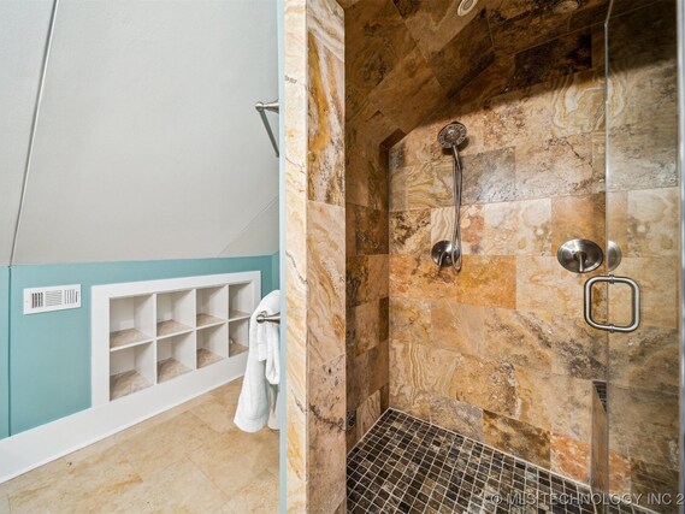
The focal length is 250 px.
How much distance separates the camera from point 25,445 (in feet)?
3.58

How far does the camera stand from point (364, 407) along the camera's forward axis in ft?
4.13

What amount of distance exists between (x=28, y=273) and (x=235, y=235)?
1.07m

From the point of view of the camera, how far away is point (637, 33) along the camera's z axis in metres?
0.81

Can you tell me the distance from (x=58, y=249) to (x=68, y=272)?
0.15 m

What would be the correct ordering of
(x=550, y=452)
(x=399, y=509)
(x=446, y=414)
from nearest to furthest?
1. (x=399, y=509)
2. (x=550, y=452)
3. (x=446, y=414)

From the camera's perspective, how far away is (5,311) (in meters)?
1.07

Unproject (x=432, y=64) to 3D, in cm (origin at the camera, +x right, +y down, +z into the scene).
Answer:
(35, -77, 105)

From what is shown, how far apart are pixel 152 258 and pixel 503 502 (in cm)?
210

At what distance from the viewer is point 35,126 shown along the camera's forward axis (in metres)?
0.82

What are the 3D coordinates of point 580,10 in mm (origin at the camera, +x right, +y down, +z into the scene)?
(841, -879, 966)

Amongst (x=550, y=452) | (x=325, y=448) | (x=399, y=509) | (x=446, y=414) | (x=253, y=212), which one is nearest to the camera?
(x=325, y=448)

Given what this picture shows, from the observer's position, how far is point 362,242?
124cm

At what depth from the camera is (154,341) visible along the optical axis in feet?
5.17

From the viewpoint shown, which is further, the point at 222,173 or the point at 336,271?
the point at 222,173

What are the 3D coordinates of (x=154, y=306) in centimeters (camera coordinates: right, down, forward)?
(-122, 32, 156)

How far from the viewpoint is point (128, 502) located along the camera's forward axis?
951 mm

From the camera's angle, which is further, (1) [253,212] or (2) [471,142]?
(1) [253,212]

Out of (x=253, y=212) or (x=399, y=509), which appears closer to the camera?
(x=399, y=509)

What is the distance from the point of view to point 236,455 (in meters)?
1.22

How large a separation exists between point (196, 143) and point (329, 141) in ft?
2.83

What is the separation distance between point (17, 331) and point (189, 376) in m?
0.91

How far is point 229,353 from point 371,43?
2.15m
